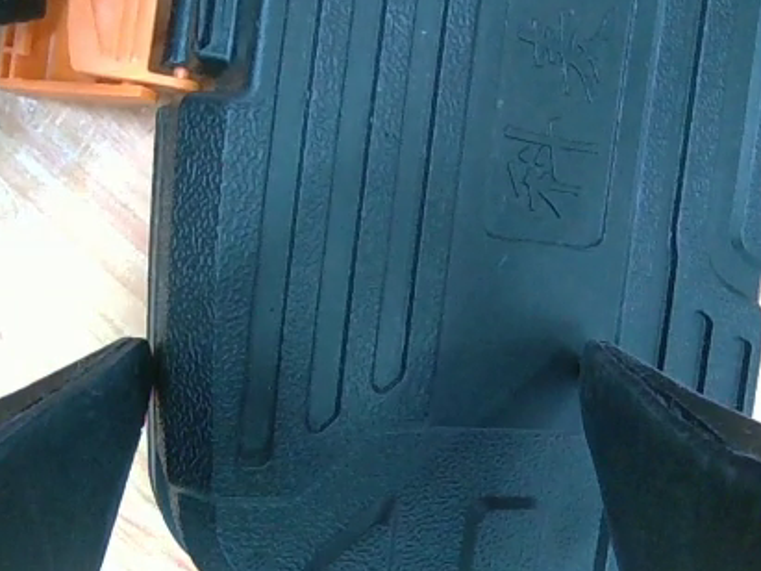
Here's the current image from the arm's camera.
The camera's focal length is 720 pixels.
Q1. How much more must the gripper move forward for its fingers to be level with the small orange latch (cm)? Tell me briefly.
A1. Looks like 5.0 cm.

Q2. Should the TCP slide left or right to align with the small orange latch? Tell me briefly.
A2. Confirmed: left.

